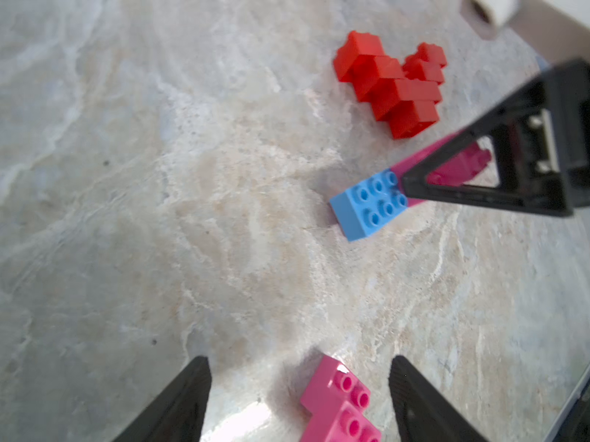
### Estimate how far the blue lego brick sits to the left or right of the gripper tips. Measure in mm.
48 mm to the right

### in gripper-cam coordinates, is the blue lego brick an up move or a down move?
Up

